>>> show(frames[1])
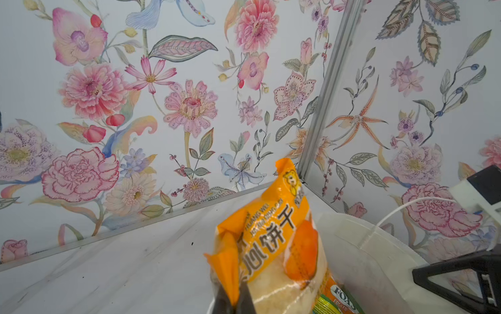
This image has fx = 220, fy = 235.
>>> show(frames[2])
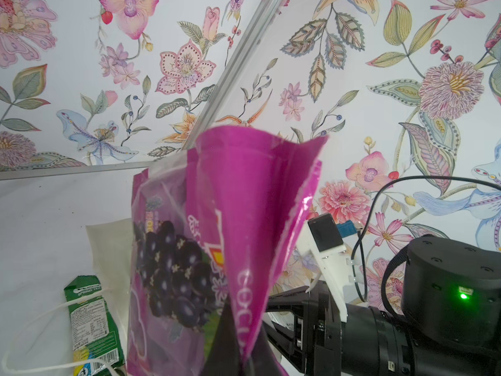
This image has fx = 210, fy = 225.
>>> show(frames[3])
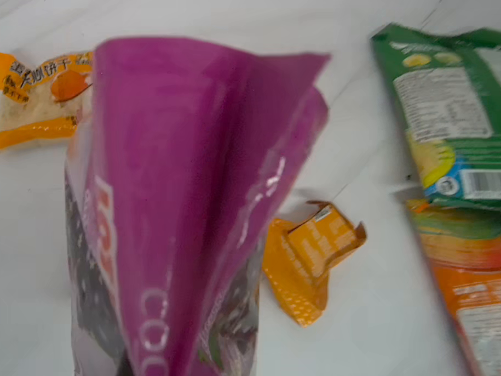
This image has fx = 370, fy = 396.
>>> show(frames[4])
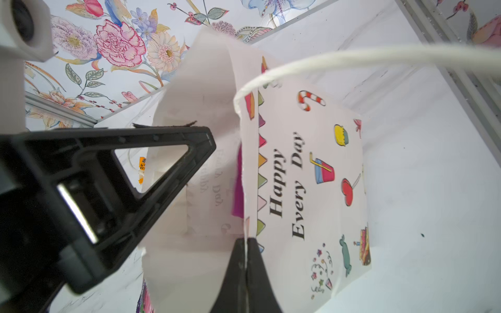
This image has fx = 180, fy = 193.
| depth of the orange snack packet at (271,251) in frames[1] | 10 centimetres. |
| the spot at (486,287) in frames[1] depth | 24 centimetres. |
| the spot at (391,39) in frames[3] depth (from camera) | 35 centimetres. |
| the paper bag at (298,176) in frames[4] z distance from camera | 15 centimetres. |
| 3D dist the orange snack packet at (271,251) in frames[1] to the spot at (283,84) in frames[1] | 68 centimetres. |
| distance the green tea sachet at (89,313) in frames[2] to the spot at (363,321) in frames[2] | 41 centimetres. |
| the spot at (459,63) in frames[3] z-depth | 34 centimetres. |
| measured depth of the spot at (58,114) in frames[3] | 25 centimetres. |
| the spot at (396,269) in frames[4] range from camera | 25 centimetres. |
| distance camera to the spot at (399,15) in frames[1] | 64 centimetres. |
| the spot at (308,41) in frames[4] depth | 43 centimetres. |
